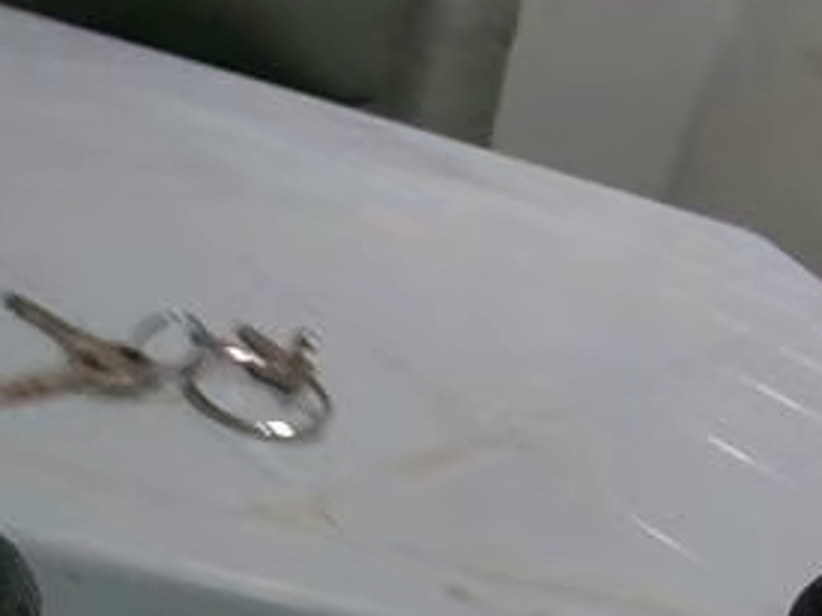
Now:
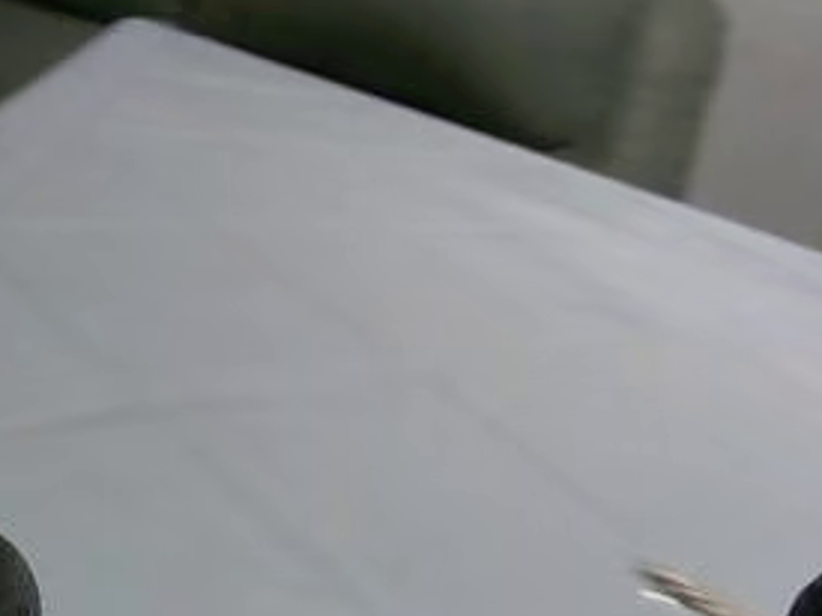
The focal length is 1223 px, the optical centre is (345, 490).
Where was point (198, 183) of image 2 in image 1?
out of view
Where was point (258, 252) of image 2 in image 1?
out of view
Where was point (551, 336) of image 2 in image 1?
[117, 187]
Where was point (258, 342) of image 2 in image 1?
out of view
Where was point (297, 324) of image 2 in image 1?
out of view
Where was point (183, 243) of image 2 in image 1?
out of view
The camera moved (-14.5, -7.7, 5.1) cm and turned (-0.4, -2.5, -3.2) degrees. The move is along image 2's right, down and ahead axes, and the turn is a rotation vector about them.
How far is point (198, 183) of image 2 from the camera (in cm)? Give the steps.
Same point in image 1: out of view, so can't triangulate
Depth by eye: about 48.5 cm
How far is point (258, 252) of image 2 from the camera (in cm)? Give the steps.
Same point in image 1: out of view, so can't triangulate
Depth by eye: about 43.2 cm
